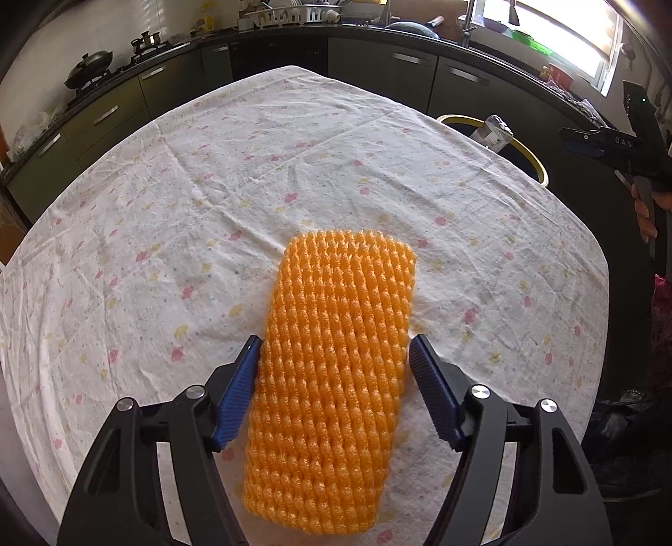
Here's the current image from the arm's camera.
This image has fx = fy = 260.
Check which of point 340,284 and point 514,155 is farther from the camera.
point 514,155
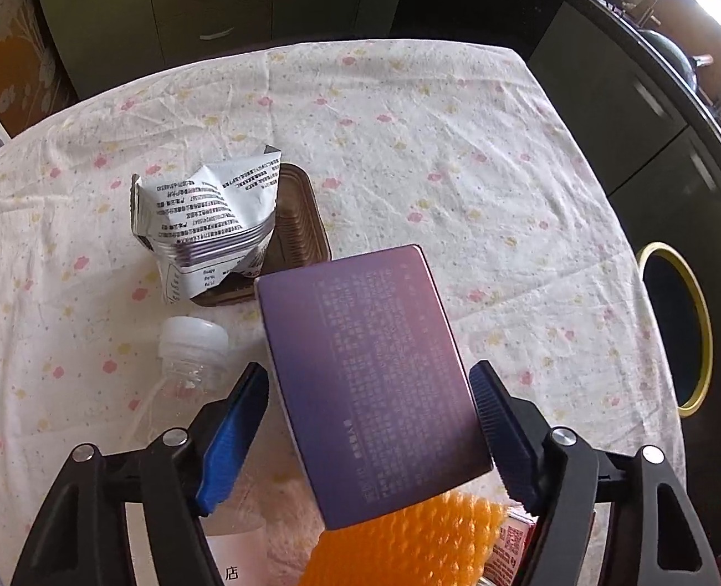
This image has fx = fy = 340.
Check which of point 119,422 and point 353,292 is farther from the camera.
point 119,422
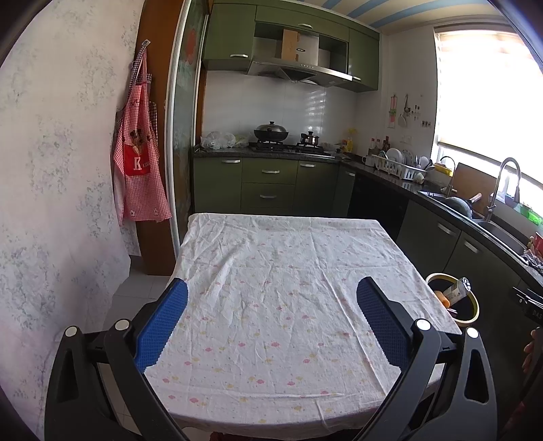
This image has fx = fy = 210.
Check which of point 153,61 and point 292,83 is farther from the camera.
point 292,83
